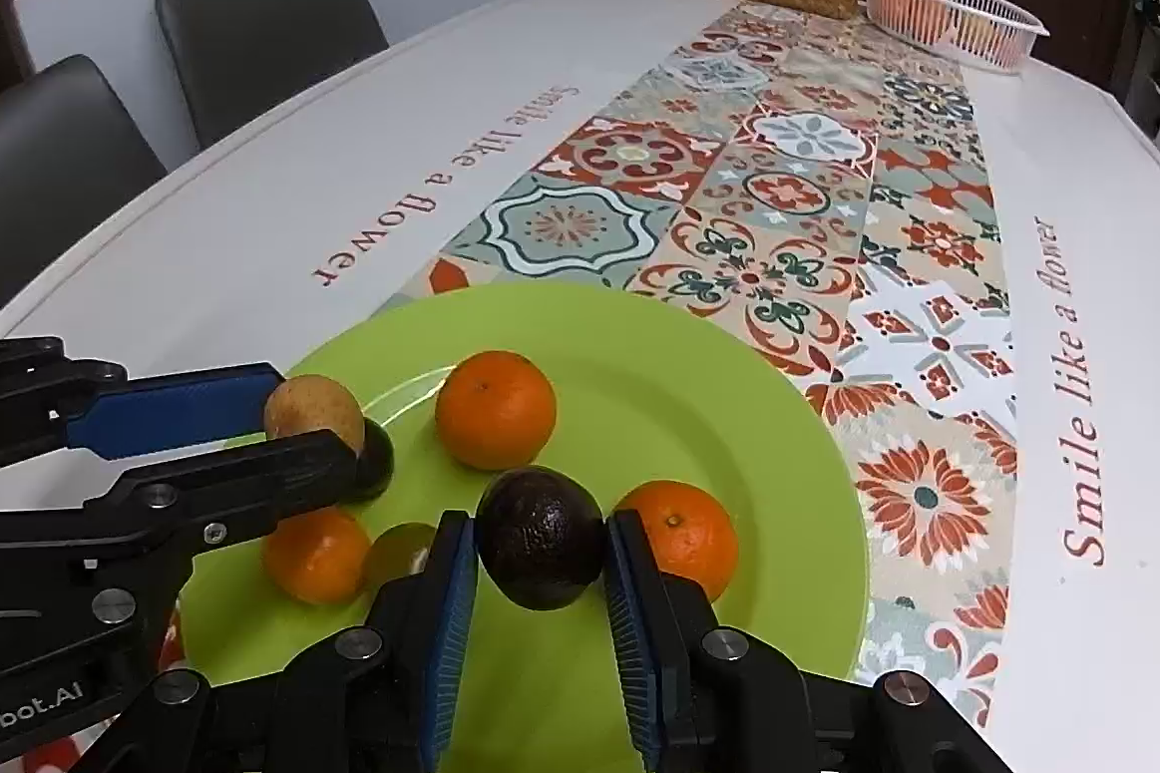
**Question:** Is the gripper opening of 0.01 metres wide enough to fit around the dark purple fruit @ <539, 528>? Write 1 for yes and 0 for no.
**Answer:** 0

**Question:** Imagine someone sliding the orange @ <494, 401> over to the tan round fruit @ <306, 401>. Right or left, in the image?
**Answer:** left

**Question:** Going by the photo, to move the tan round fruit @ <306, 401> to where the dark purple fruit @ <539, 528> is, would you go right or left?
**Answer:** right

**Question:** The dark purple fruit @ <539, 528> doesn't move, so does the orange @ <494, 401> have to travel farther from the camera or closer to the camera to get to it?
**Answer:** closer

